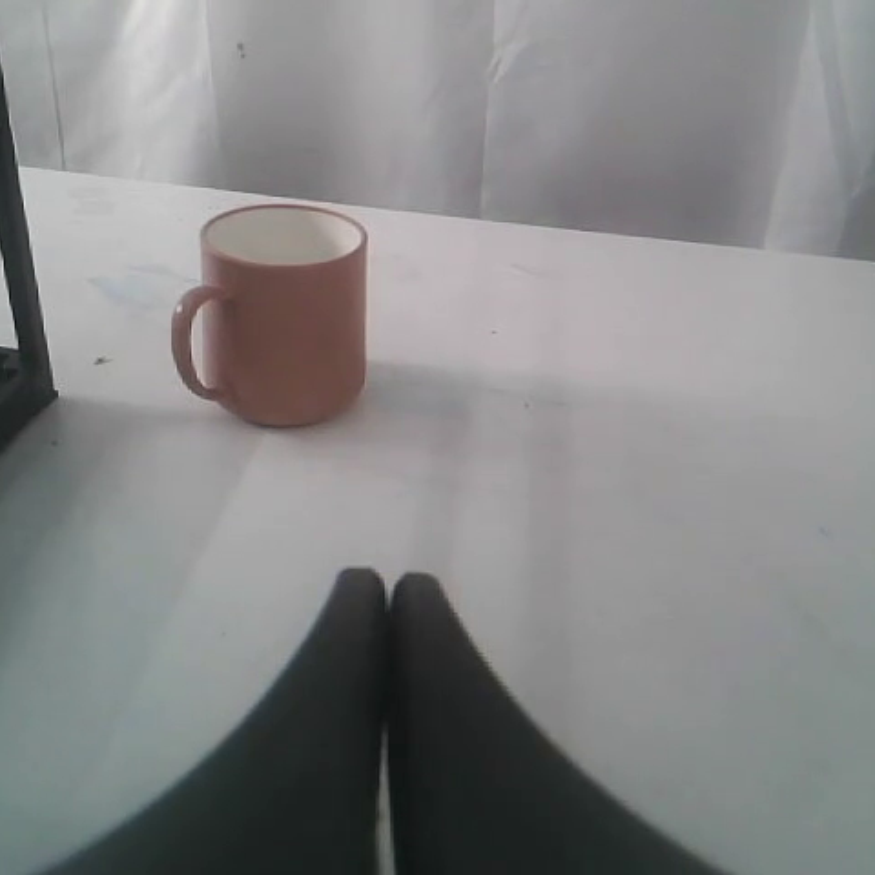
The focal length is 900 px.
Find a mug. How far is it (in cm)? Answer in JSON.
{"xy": [283, 290], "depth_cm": 41.0}
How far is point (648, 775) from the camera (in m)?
0.298
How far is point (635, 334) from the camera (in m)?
0.571
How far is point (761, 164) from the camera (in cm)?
74.6
